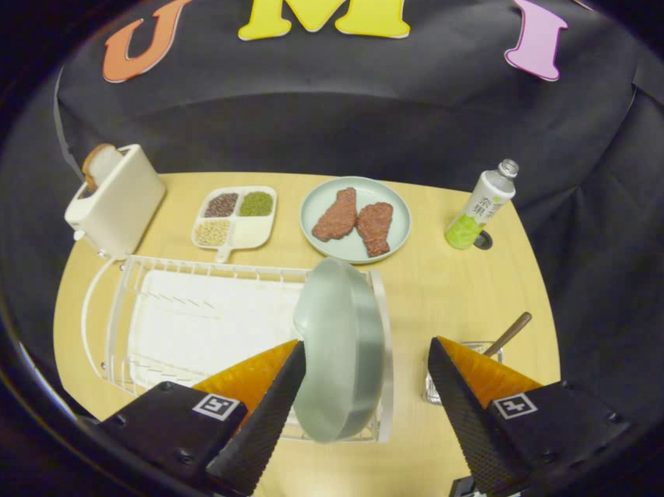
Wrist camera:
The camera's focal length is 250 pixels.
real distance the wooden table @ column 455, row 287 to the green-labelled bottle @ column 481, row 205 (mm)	176
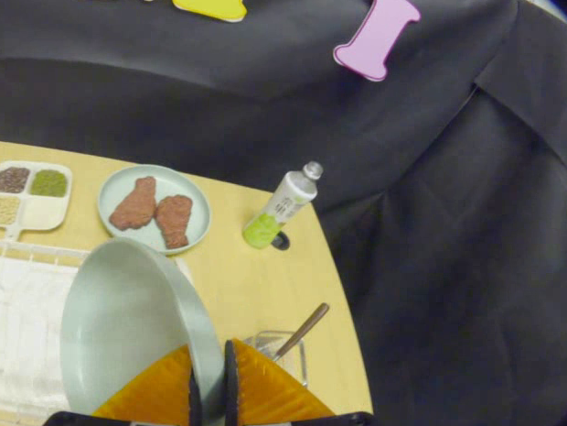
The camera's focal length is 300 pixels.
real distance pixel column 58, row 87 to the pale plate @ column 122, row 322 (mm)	589
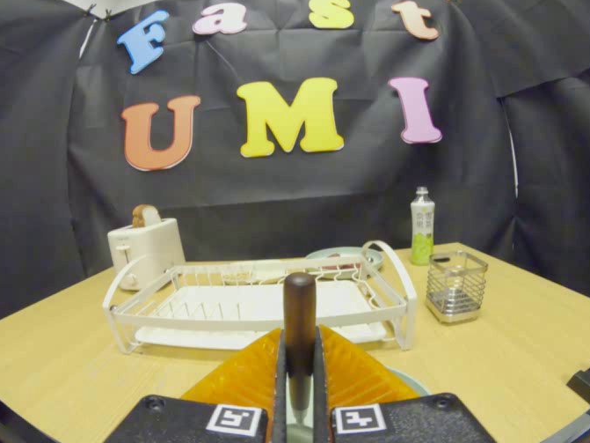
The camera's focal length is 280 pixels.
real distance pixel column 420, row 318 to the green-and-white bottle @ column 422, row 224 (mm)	326
